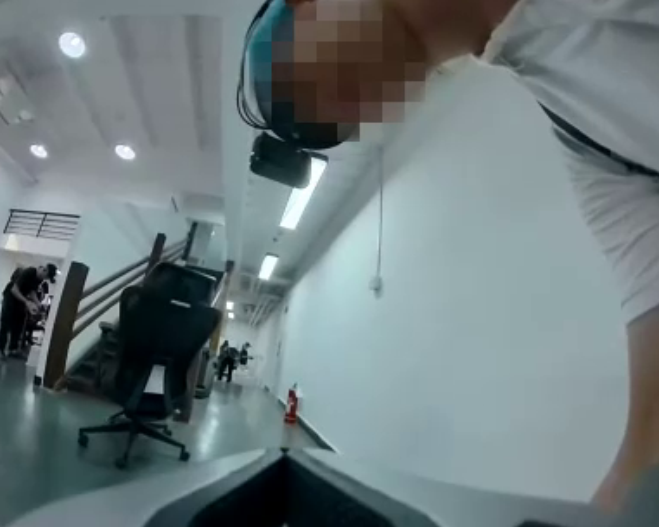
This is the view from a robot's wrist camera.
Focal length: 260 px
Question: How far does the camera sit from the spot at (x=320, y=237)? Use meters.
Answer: Around 3.7m.

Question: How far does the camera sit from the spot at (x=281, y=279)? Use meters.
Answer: Around 5.1m.

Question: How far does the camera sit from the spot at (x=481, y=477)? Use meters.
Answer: Around 0.6m.

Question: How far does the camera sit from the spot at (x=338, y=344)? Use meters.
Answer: Around 2.2m.

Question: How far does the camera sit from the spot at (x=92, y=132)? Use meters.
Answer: Around 4.8m.

